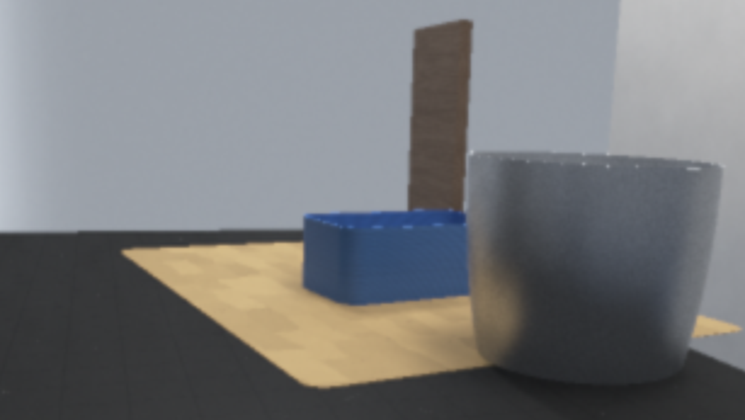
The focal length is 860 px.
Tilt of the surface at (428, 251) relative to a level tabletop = 90°
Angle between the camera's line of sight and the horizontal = 6°
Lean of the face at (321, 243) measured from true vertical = 0°
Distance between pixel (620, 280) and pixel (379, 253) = 0.284 m
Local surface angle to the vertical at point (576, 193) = 1°
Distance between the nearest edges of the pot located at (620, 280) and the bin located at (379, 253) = 0.117 m
